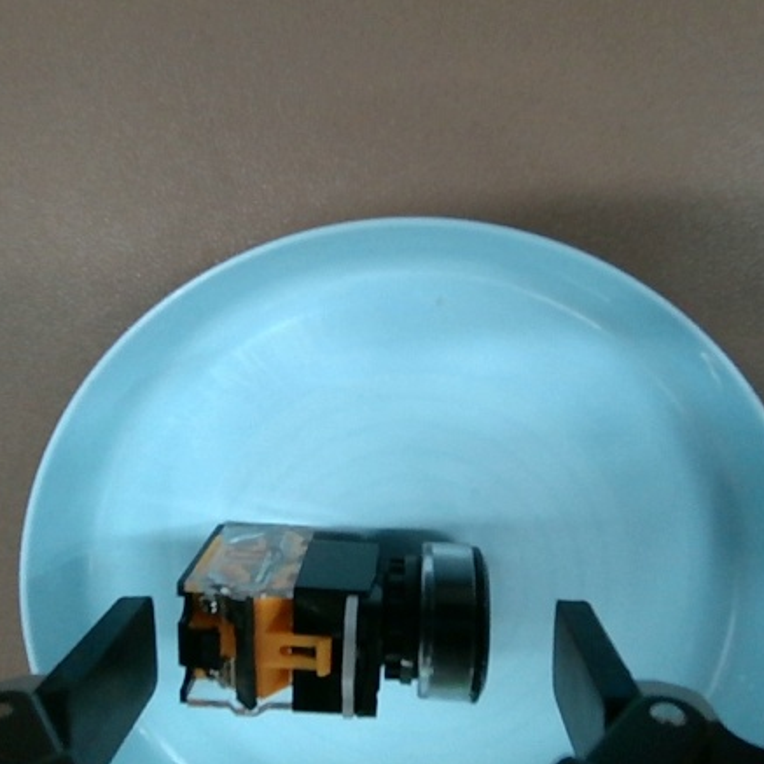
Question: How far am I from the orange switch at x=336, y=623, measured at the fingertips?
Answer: 2.6 cm

